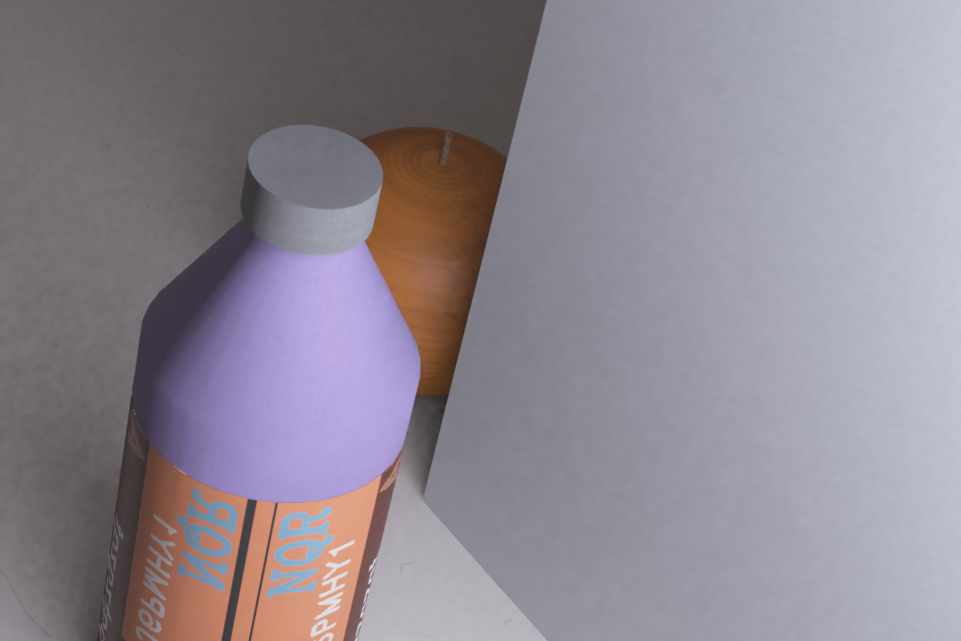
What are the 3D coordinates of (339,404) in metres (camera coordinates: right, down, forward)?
(-0.032, 0.019, 0.571)

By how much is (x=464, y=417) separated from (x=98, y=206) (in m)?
0.169

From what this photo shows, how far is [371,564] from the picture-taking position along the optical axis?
0.621m

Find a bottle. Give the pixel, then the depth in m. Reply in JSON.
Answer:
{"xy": [266, 415], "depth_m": 0.567}

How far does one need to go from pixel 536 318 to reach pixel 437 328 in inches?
2.53

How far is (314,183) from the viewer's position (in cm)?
55.4

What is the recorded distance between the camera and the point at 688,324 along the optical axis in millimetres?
620

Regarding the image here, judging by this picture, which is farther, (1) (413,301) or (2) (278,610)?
(1) (413,301)

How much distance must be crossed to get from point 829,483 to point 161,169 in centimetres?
31.8

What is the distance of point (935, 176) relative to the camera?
53.9 centimetres

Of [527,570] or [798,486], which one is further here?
[527,570]

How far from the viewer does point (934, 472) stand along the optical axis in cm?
56.5

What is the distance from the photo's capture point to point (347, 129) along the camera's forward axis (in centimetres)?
87.2

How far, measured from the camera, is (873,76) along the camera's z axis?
546 mm

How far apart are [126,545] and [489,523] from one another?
0.446 feet

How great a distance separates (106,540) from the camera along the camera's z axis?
70.6 cm

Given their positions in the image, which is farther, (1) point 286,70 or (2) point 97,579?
(1) point 286,70

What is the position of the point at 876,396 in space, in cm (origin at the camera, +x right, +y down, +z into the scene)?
(8.9, 1.7, 57.3)
